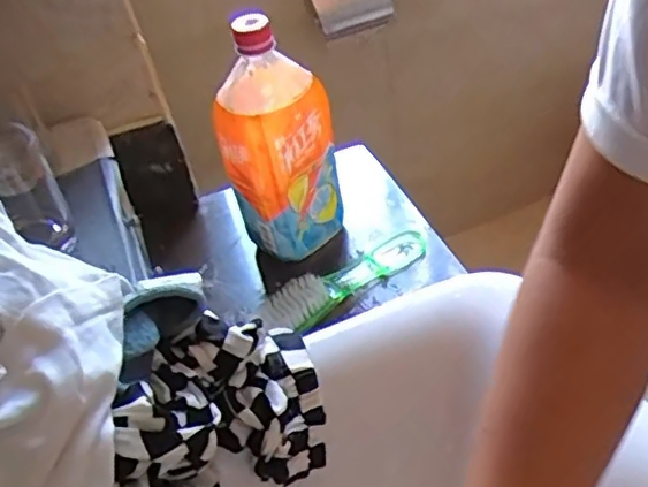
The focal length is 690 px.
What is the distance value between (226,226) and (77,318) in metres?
0.412

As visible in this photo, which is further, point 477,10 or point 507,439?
point 477,10

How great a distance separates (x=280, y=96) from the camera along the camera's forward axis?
61.9cm

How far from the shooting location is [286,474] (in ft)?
1.391

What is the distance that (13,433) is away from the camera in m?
0.295

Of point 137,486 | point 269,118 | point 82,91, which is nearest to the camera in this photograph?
point 137,486

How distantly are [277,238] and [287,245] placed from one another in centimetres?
1.4

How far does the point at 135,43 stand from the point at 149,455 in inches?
16.47

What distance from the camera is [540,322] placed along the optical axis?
0.327 metres

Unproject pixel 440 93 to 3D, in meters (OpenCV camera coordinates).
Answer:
(0.247, -0.313, 1.464)

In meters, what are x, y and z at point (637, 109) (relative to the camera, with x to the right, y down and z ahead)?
(0.127, -0.054, 0.275)

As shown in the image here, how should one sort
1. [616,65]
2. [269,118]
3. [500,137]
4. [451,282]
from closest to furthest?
[616,65] < [451,282] < [269,118] < [500,137]

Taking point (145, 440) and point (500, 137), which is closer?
point (145, 440)

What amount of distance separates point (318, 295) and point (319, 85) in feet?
0.594

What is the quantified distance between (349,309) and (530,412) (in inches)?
12.54

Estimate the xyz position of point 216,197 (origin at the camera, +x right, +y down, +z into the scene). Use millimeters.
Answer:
(-118, -50, 794)

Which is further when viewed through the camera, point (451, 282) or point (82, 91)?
point (82, 91)

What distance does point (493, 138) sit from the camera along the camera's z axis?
156.1 cm

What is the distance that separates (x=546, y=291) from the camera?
329 millimetres

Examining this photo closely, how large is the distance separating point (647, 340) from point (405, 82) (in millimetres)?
1130

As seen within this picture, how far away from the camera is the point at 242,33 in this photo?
567 millimetres

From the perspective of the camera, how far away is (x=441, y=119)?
1485mm

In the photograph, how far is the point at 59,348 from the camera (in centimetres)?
31.8
